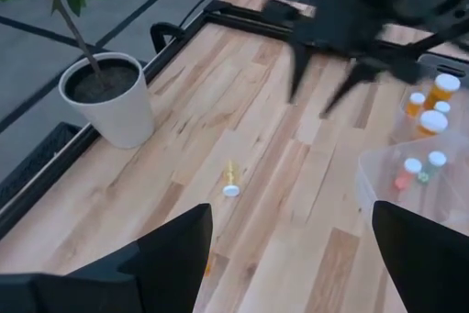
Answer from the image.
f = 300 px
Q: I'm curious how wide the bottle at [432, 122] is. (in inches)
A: I'd estimate 2.0 in.
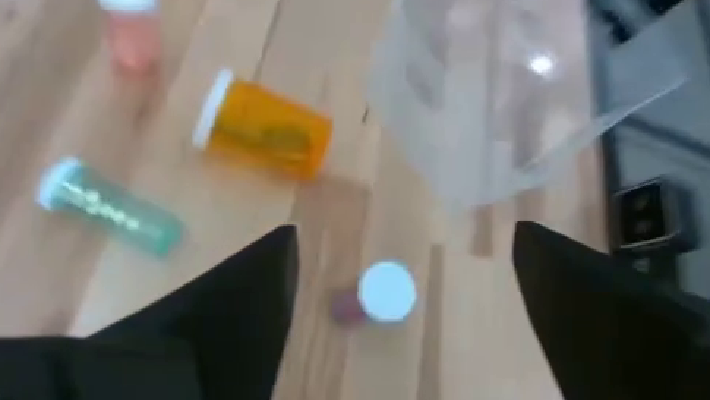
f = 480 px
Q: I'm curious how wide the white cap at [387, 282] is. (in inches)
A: I'd estimate 1.0 in.
